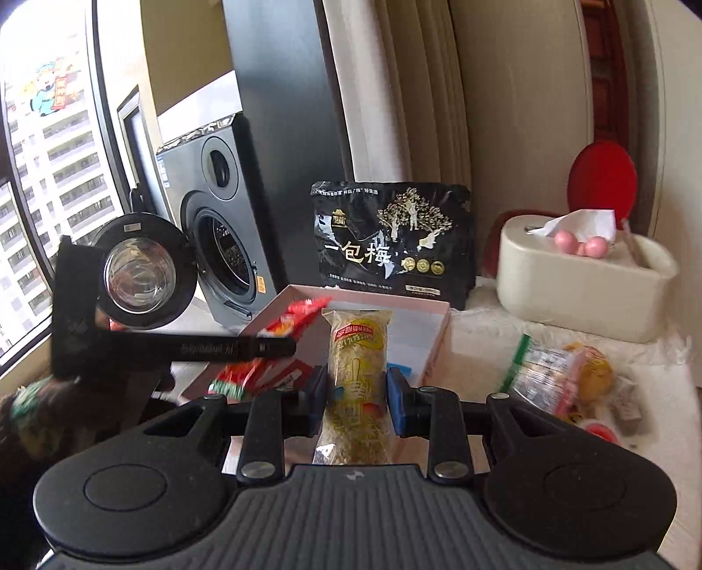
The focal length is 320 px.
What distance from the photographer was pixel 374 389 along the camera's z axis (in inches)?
5.10

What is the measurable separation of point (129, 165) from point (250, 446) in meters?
1.983

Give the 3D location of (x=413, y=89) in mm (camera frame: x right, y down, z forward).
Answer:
(98, -337, 455)

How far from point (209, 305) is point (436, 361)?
1291 mm

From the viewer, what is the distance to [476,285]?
450mm

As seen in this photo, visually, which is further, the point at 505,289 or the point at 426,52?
the point at 426,52

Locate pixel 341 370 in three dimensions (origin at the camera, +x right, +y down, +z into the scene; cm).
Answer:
(-0.6, 3.2, 13.7)

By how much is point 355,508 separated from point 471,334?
35.0 centimetres

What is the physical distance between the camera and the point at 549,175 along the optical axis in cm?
62.1

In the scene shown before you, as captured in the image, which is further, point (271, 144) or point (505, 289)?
point (271, 144)

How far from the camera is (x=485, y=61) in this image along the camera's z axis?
1.787 feet

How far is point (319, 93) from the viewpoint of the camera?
479mm

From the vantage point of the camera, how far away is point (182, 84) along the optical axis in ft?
3.181

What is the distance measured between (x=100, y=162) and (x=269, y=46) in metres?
1.697

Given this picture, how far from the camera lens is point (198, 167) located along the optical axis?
2.816 feet

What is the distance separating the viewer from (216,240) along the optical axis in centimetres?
121.9

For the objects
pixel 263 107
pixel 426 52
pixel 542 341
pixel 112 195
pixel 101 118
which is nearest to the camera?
pixel 542 341

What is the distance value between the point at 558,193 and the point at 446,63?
1.262ft

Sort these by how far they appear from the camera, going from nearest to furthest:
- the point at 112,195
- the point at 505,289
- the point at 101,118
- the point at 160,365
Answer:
the point at 160,365 → the point at 505,289 → the point at 101,118 → the point at 112,195

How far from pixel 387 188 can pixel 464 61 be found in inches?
18.43

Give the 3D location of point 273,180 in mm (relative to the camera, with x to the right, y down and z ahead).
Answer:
(-194, -274, 736)

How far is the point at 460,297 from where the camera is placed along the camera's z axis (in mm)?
407

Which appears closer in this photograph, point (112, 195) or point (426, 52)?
point (426, 52)
